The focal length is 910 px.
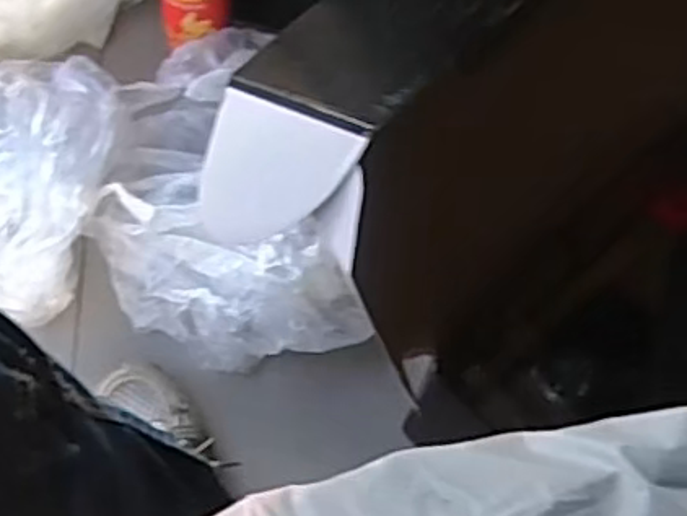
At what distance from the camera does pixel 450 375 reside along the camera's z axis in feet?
2.43

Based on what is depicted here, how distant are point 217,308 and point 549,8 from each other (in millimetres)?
360

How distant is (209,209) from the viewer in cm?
55.8

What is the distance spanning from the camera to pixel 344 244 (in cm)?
49.9

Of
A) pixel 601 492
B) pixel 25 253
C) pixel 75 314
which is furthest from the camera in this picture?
pixel 75 314

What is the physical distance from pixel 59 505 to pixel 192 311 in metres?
0.39

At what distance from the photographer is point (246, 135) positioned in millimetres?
547

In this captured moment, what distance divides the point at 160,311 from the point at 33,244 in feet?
0.39

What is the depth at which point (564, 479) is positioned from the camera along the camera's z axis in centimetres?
25.2

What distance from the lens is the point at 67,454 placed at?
360 mm

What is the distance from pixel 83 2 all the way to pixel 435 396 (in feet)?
1.58

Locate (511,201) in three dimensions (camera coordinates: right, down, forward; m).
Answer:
(0.135, -0.047, 0.765)

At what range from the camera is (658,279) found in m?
0.80

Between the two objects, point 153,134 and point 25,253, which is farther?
point 153,134

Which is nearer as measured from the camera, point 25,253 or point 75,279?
point 25,253

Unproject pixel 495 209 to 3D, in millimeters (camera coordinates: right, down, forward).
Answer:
(121, -40, 760)

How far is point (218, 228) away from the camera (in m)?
0.56

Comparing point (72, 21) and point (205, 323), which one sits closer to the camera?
point (205, 323)

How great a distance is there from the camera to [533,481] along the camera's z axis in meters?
0.25

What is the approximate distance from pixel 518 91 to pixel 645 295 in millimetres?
200

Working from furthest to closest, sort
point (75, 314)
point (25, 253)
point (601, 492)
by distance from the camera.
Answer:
point (75, 314), point (25, 253), point (601, 492)

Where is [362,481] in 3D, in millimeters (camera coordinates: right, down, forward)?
(4, 62, 259)

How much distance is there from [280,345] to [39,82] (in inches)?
13.09
